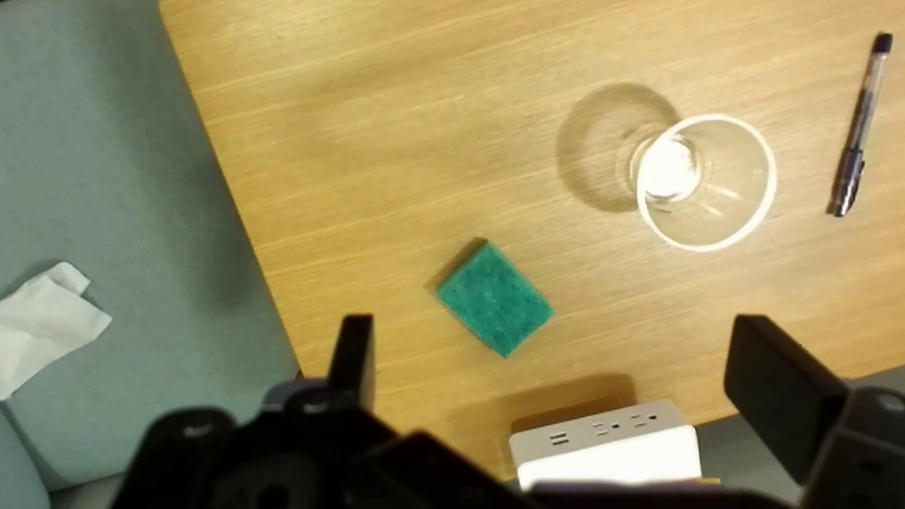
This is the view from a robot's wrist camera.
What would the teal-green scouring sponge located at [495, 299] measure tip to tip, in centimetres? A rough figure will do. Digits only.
9

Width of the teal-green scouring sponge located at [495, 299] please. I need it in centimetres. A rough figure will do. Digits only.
6

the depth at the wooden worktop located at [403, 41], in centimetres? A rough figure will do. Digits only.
49

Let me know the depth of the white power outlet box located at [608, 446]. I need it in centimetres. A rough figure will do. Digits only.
52

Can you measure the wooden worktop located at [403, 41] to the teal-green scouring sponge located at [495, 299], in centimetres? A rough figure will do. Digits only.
21

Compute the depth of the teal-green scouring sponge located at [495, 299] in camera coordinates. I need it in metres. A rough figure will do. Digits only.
0.54

